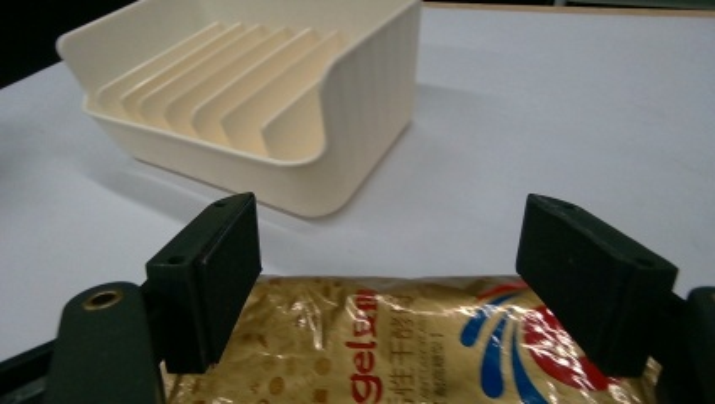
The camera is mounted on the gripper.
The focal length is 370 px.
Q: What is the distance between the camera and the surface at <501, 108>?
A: 27.4 cm
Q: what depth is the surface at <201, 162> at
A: 22.6 cm
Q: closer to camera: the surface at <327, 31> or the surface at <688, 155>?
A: the surface at <688, 155>
